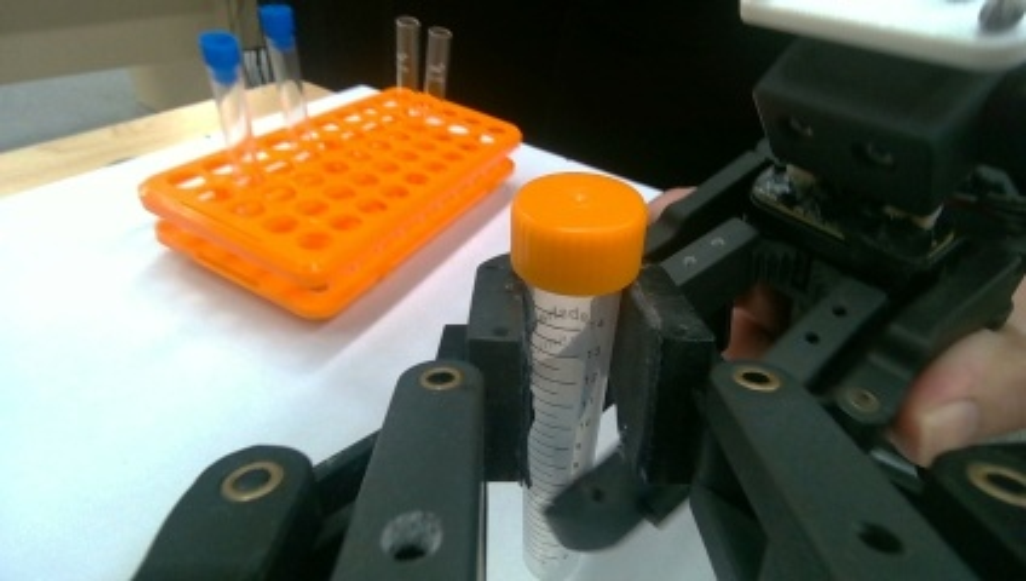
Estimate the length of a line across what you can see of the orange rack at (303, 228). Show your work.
Real size: about 22.6 cm
Edge pixels: (199, 261), (513, 147)
Size in pixels = sqrt((513 - 199)^2 + (261 - 147)^2) = 334 px
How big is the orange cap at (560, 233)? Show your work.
Real size: about 2.2 cm
Edge pixels: (511, 233), (644, 233)
Size in pixels = 644 - 511 = 133 px
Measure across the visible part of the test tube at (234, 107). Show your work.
Real size: about 8.0 cm
Edge pixels: (216, 32), (252, 178)
Size in pixels = sqrt((252 - 216)^2 + (178 - 32)^2) = 150 px
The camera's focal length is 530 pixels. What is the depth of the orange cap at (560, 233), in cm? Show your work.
Depth = focal length * real size / size in pixels = 530 * 2.2 / 133 = 8.8 cm
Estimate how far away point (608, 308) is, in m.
0.091
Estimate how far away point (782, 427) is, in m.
0.062
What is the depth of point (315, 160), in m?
0.324
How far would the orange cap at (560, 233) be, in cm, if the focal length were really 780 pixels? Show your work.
Depth = focal length * real size / size in pixels = 780 * 2.2 / 133 = 12.9 cm
